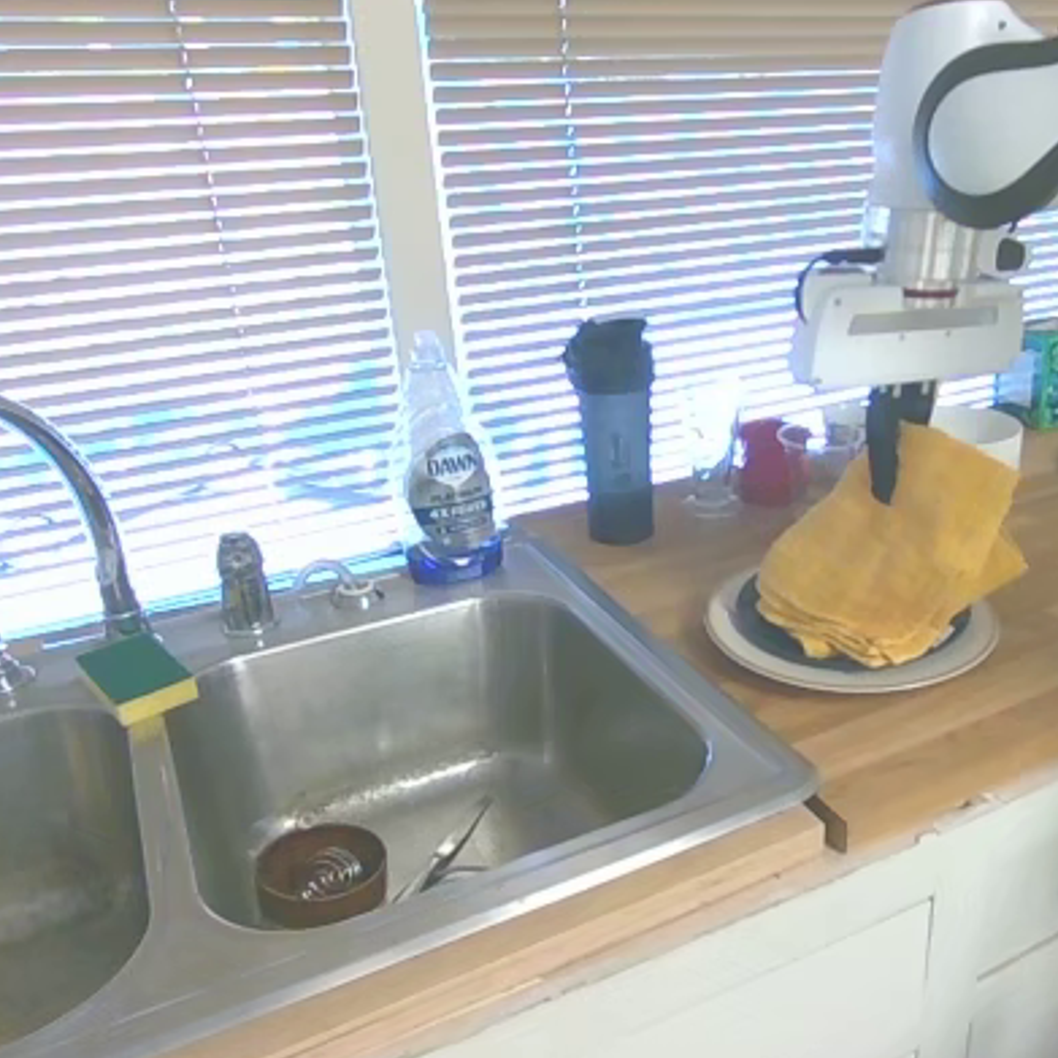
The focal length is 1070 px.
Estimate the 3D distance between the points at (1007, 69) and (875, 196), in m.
0.166
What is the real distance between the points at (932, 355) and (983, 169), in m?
0.206
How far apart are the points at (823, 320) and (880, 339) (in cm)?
5.4
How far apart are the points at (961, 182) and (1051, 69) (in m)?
0.073
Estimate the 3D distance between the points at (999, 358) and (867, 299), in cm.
14.6
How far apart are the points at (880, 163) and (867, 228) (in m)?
0.044
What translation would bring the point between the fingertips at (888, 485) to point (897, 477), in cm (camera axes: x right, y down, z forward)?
0.3, -0.5, -1.5
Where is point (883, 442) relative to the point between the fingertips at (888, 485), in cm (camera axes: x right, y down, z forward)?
-1.0, -3.2, -2.8
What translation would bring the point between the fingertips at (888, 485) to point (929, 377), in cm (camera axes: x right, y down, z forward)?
2.3, -8.0, -3.9
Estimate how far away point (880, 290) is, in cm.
76.0
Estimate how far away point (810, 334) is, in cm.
75.4
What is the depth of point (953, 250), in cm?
74.4
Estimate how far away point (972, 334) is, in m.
0.816
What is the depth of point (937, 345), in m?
0.803
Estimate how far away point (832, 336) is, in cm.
75.6
